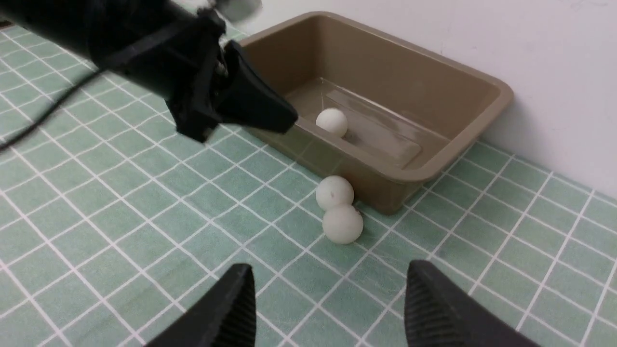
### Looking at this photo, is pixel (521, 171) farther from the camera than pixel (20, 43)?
No.

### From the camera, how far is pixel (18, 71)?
64.0 cm.

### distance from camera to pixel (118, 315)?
37.1 cm.

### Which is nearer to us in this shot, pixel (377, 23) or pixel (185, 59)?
Pixel (185, 59).

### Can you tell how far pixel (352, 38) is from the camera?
59.5 cm.

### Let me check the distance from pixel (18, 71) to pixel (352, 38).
48.7 cm.

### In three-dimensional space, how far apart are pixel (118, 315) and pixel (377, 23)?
46.1 cm.

